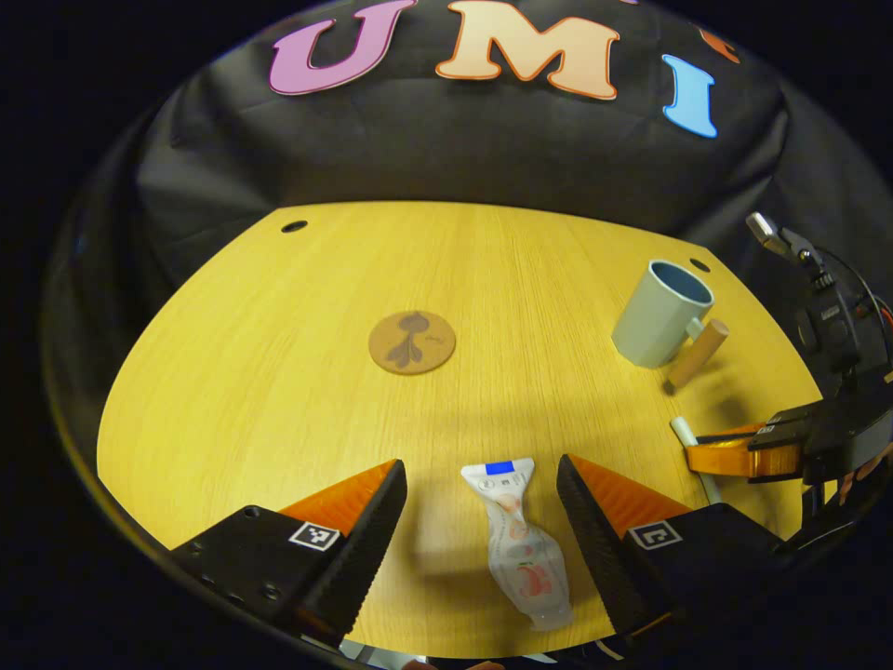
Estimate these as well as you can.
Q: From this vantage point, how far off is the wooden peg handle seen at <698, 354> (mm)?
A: The depth is 202 mm.
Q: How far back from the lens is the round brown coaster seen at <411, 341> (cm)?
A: The camera is 27.6 cm from the round brown coaster seen at <411, 341>.
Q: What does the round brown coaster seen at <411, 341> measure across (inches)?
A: That'd be about 3.3 in.
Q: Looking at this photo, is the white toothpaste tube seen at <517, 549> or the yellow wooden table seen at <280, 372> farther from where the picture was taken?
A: The yellow wooden table.
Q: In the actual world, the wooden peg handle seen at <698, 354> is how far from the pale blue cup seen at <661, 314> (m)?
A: Approximately 0.056 m.
